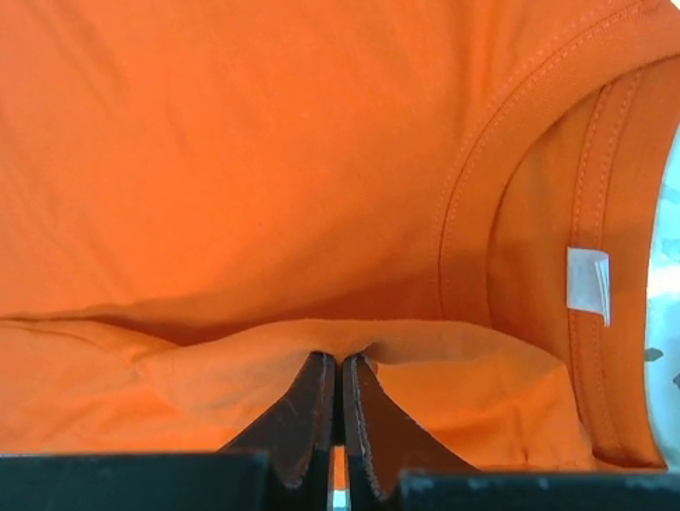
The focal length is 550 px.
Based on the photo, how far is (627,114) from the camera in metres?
0.203

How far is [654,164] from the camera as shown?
206 millimetres

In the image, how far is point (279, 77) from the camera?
0.824 feet

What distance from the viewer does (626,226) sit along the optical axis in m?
0.213

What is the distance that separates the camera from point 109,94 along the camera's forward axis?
0.284m

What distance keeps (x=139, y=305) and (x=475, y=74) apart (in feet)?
0.708

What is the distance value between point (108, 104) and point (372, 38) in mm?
142

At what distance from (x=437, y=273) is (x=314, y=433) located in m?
0.169

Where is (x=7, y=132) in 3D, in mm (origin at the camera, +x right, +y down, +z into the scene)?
(-187, -69, 314)

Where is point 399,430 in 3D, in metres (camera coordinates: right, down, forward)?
(0.010, 0.028, 0.087)

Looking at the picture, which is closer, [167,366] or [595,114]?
[595,114]

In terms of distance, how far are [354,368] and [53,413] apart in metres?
0.316

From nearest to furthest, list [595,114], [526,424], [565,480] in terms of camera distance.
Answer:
1. [565,480]
2. [595,114]
3. [526,424]

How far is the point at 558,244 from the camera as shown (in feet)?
0.739

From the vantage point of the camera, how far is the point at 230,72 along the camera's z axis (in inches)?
10.18

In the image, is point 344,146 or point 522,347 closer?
point 522,347

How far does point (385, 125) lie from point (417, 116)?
0.014 metres

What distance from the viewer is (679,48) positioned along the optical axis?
0.187 m

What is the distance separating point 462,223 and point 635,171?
6.8 centimetres

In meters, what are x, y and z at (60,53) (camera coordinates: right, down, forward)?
(-0.143, -0.103, 0.287)

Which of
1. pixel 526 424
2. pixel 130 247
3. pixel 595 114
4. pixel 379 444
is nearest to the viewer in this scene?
pixel 379 444

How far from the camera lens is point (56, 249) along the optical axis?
325 millimetres

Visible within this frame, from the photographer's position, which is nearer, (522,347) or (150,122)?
(522,347)
